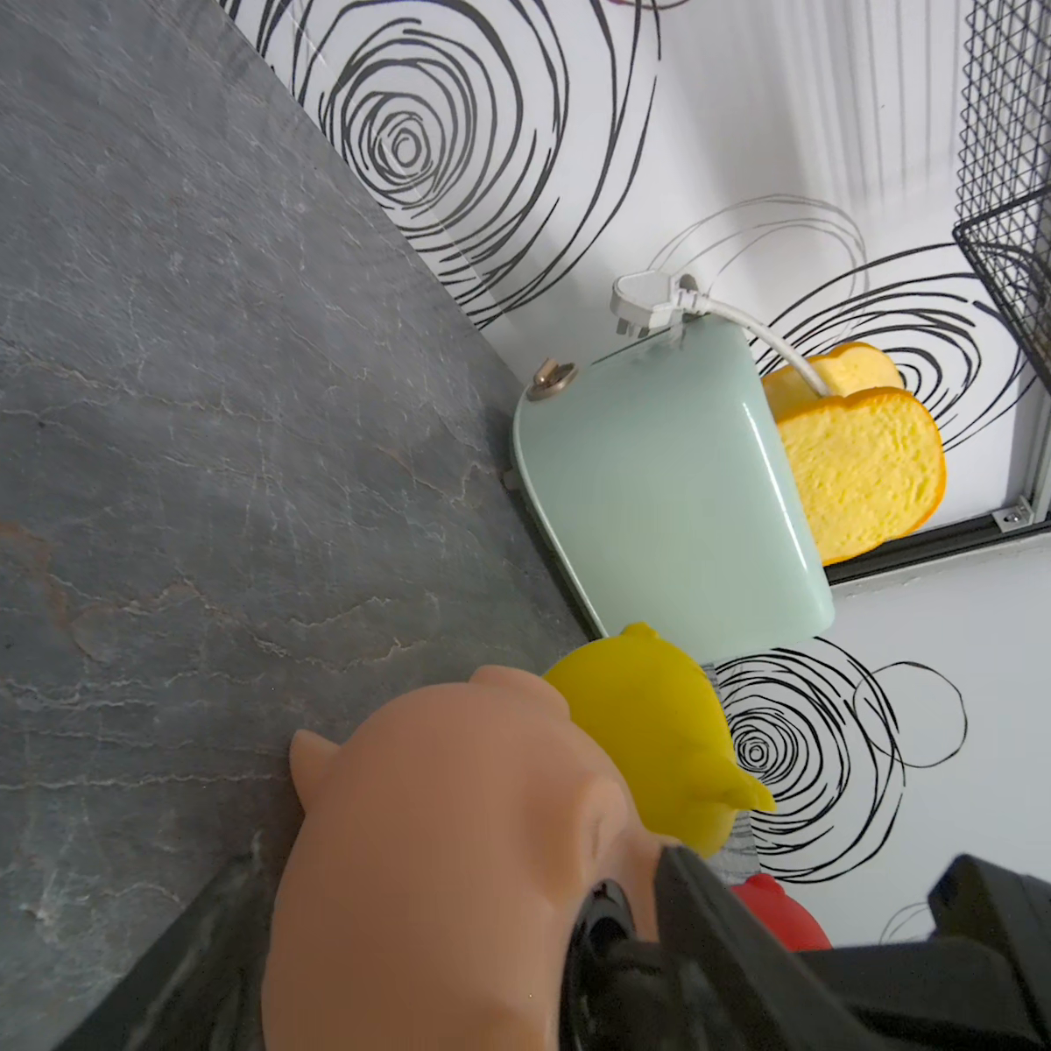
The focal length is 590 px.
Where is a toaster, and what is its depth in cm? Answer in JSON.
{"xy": [652, 492], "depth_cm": 36.7}
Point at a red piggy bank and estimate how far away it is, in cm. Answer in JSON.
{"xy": [780, 908], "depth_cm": 38.4}
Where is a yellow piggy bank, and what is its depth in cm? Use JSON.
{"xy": [644, 718], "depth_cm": 28.2}
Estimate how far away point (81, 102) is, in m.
0.203
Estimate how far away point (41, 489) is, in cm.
15.7
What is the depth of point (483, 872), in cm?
12.7
